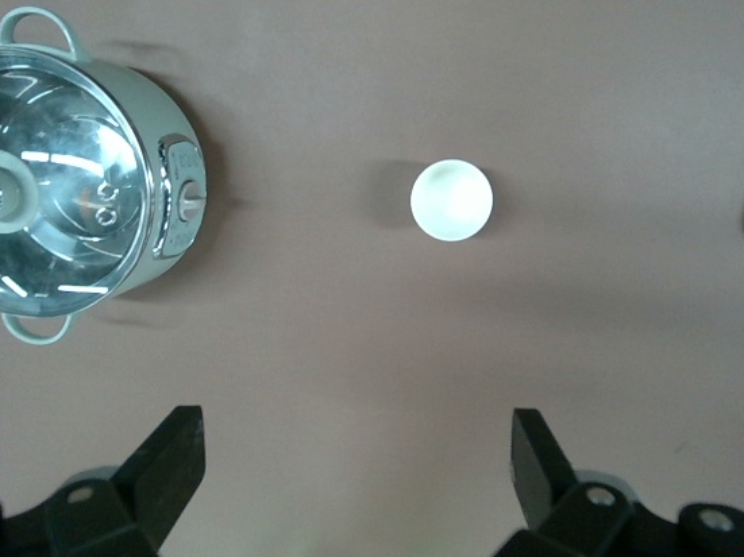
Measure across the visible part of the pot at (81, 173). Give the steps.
Physical size ≈ 24.5 cm
Edges: (80, 42), (80, 312)
Size in pixels = 312 − 42 = 270 px
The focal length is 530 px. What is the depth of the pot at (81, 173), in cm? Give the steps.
Depth = focal length × physical size ÷ size in pixels = 530 × 24.5 ÷ 270 = 48.1 cm
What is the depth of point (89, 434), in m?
0.66
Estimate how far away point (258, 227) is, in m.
0.60
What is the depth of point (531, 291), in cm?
59.3
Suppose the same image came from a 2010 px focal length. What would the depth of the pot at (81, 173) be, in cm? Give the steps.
Depth = focal length × physical size ÷ size in pixels = 2010 × 24.5 ÷ 270 = 182.4 cm
